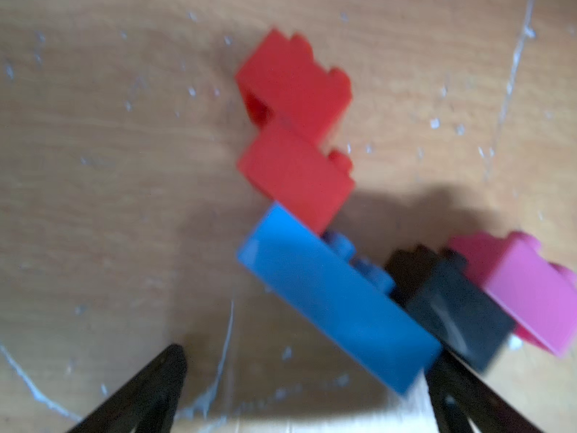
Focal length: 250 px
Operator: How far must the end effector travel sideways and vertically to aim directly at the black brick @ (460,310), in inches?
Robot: Right by 1.9 in, then up by 1.3 in
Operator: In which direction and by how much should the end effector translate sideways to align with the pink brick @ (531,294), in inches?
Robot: Right by 2.8 in
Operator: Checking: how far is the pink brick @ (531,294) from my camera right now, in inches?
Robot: About 2.9 in
